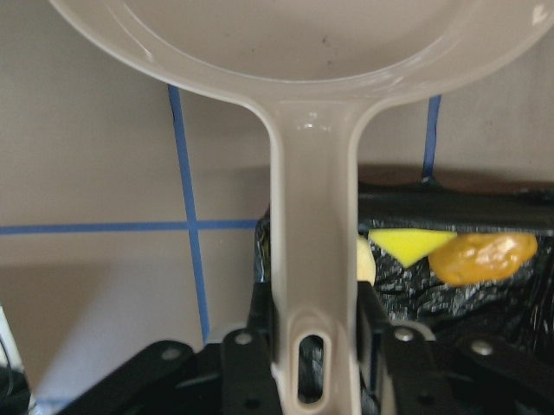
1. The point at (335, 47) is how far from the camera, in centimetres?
20.1 cm.
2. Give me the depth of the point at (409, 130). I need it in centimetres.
39.6 cm.
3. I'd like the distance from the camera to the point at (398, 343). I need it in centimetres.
10.7 cm.
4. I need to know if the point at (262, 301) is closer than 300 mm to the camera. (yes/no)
Yes.
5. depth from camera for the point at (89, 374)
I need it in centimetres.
54.7 cm.
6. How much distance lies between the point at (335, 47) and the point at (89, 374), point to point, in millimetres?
546 mm.
